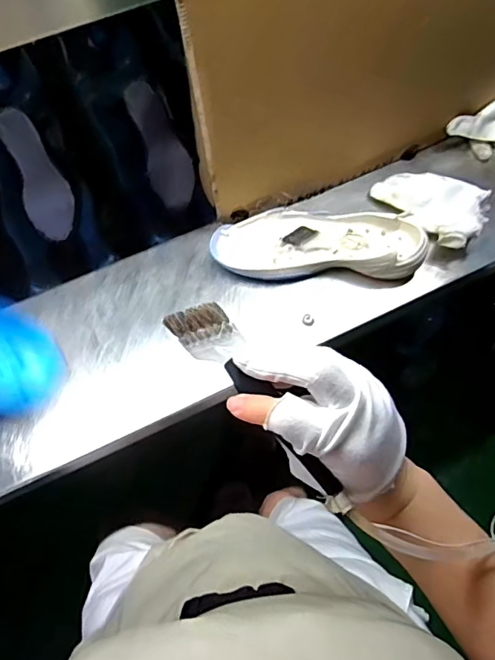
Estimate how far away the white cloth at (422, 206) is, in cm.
70.8
